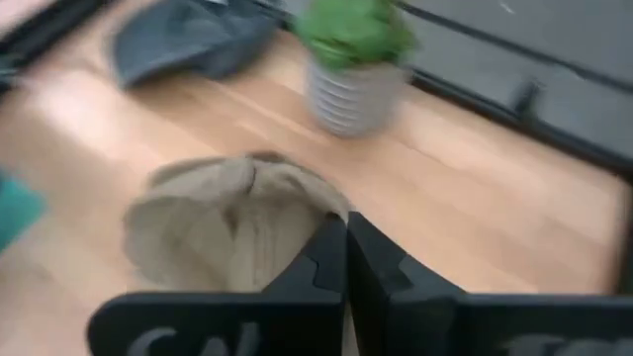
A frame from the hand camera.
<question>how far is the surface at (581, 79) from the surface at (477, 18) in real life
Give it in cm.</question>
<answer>19.4 cm</answer>
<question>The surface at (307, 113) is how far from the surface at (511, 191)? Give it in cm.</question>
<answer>29.6 cm</answer>
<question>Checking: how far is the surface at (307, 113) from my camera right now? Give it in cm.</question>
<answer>47.1 cm</answer>
